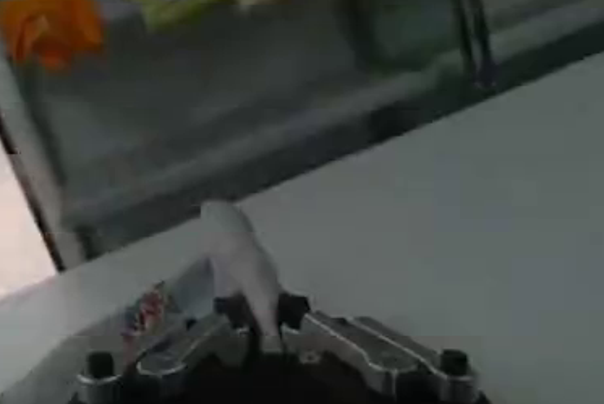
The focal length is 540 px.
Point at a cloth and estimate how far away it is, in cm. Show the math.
Pixel: (49, 18)
Opposite edges: (7, 44), (95, 8)
Span in pixels = sqrt((95 - 7)^2 + (44 - 8)^2) = 95 px
True span: about 18.0 cm
Depth = focal length * true span / span in pixels = 540 * 18.0 / 95 = 102.3 cm
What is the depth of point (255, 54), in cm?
150.9
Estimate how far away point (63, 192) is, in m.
1.26
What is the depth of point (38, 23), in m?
1.00
